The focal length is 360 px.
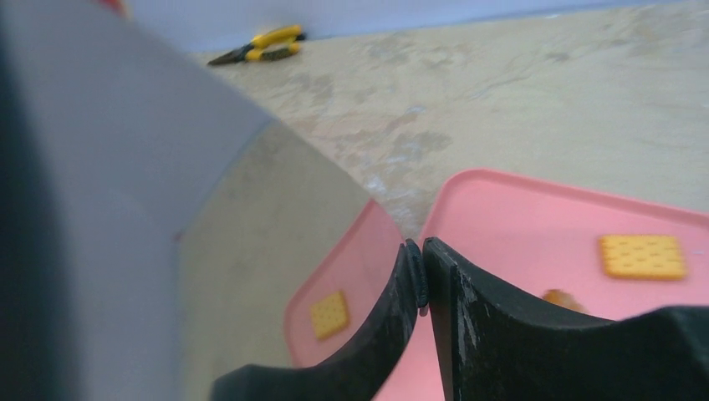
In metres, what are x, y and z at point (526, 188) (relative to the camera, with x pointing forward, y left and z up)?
(0.318, -0.145, 0.016)

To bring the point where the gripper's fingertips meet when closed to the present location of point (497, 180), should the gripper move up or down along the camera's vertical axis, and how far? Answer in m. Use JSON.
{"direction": "up", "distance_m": 0.039}

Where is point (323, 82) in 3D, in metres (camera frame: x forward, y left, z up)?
(0.473, 0.049, 0.162)

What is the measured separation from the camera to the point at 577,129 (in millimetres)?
333

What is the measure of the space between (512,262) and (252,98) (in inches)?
15.67

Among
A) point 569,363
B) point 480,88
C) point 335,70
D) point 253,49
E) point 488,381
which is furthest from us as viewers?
point 253,49

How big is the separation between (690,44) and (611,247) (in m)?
0.235

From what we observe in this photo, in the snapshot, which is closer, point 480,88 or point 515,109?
point 515,109

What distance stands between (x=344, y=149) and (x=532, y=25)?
0.856ft

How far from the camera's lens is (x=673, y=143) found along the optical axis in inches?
11.83

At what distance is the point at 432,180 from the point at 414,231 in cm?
5.6

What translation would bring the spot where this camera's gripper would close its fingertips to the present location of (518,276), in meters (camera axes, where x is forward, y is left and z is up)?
(0.134, -0.125, -0.040)

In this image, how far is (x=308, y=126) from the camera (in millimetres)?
441

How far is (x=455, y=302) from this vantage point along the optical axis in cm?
9.8

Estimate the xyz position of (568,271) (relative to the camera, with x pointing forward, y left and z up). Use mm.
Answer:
(275, -158, -50)

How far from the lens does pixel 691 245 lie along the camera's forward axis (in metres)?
0.258

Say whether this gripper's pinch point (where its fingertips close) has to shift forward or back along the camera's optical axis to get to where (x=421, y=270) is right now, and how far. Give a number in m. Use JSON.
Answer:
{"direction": "back", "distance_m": 0.019}

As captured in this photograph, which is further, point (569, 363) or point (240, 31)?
point (240, 31)

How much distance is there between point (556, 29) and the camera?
40.0cm

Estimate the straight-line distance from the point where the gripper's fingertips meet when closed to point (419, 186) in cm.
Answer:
21.4

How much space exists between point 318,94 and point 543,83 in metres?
0.261

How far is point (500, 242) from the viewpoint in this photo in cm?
30.2

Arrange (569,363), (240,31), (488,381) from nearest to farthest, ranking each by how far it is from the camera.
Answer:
1. (569,363)
2. (488,381)
3. (240,31)

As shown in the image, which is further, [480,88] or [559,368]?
[480,88]

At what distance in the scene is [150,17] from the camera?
612 mm

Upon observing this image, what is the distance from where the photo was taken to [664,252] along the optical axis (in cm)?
25.4

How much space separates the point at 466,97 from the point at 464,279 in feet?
1.100
